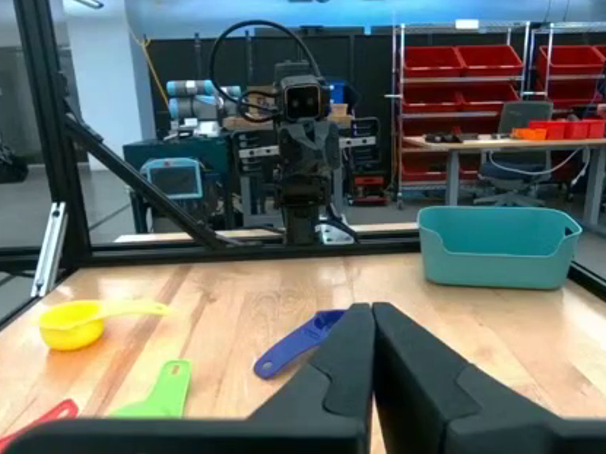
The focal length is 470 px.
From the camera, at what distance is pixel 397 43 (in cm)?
444.5

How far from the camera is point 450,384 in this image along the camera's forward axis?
0.065m

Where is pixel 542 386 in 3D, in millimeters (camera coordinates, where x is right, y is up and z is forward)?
(207, -137, 394)

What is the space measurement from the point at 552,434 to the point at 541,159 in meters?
3.986

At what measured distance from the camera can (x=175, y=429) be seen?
1.38 inches

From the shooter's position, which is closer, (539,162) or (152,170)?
(152,170)

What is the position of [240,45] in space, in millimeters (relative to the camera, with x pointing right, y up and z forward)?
(-617, 1789, 4738)

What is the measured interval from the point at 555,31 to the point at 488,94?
0.885 metres

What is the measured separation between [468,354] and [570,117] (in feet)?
14.401

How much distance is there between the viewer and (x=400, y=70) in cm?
442.8

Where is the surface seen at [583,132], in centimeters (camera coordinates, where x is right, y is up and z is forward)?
(193.6, 65.5, 318.3)

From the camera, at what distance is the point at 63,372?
0.455 meters

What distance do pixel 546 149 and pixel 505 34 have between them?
1648mm

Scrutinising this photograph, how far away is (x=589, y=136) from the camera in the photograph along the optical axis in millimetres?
3182

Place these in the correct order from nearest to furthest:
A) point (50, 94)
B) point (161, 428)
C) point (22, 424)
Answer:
point (161, 428) → point (22, 424) → point (50, 94)

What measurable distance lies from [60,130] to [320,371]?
0.729 metres

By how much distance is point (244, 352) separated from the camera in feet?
1.564

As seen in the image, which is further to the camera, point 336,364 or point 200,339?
point 200,339

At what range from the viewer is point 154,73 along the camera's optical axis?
4.754m

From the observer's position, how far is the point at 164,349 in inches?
19.22

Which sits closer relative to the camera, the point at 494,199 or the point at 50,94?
the point at 50,94

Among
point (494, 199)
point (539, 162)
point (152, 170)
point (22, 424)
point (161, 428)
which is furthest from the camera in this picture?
point (494, 199)

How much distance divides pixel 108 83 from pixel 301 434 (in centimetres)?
547.2
